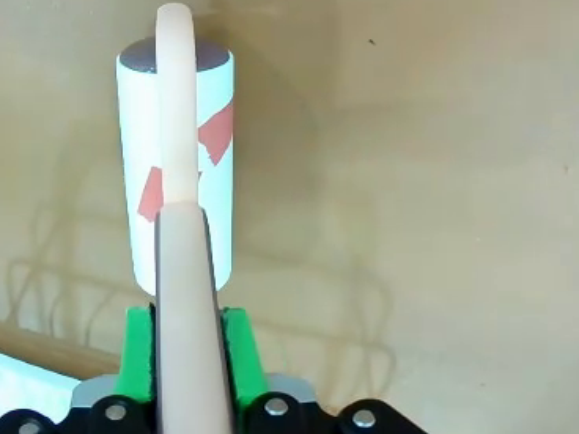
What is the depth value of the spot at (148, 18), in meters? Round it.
0.22 m
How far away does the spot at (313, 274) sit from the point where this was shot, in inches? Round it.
11 in
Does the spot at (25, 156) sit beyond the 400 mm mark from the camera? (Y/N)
N
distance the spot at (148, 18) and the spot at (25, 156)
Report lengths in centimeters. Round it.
10 cm
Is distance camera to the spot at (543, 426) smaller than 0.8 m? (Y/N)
Y
